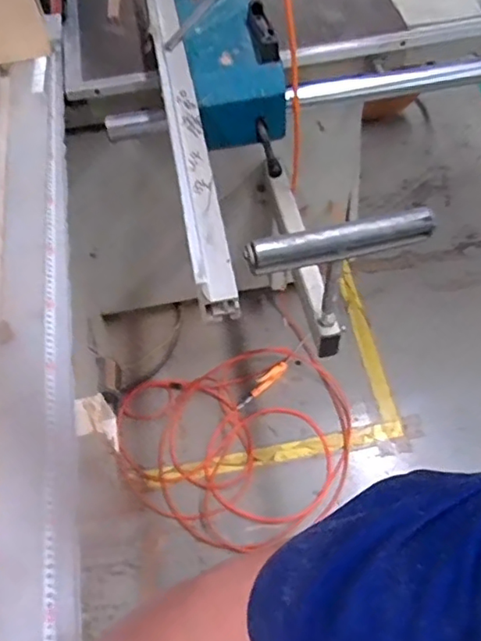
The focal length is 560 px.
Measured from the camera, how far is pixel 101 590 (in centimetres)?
137.9

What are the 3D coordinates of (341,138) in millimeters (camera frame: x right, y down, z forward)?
(230, -412, 1312)

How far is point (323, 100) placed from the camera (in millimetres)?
1204

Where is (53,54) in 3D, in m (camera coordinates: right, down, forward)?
(-0.356, -0.504, 1.101)

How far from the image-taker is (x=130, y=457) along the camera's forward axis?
154.7 cm

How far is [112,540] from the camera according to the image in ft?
4.61

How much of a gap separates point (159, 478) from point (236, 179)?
817 mm

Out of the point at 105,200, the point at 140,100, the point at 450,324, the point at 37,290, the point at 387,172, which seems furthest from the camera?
the point at 387,172

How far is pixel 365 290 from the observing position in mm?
1830

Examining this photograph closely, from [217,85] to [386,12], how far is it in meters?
0.41

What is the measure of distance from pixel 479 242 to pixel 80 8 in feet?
4.48

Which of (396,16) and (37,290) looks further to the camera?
(396,16)

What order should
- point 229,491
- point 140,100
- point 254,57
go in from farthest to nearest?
point 229,491, point 140,100, point 254,57

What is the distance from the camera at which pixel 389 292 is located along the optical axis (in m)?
1.83

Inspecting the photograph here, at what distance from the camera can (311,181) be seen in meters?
1.43

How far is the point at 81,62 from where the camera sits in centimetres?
110.0

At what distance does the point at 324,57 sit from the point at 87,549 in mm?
1256

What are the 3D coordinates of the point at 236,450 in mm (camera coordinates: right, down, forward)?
(-12, 364, 1549)

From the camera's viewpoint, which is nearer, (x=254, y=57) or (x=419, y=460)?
(x=254, y=57)

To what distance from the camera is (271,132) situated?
1.05 meters

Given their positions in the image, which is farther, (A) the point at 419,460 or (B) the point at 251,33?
(A) the point at 419,460

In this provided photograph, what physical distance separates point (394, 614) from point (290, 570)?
0.219 ft

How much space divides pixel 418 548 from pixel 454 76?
107.4cm
